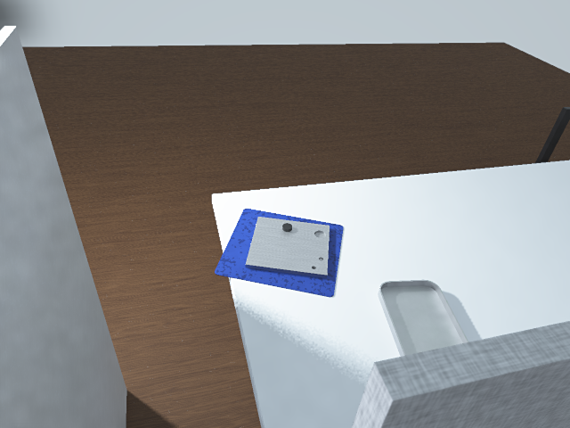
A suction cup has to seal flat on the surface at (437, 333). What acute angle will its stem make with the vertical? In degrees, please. 0
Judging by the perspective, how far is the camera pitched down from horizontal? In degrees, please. 38
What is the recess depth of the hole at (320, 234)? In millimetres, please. 6
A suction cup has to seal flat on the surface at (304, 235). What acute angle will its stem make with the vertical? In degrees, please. 0
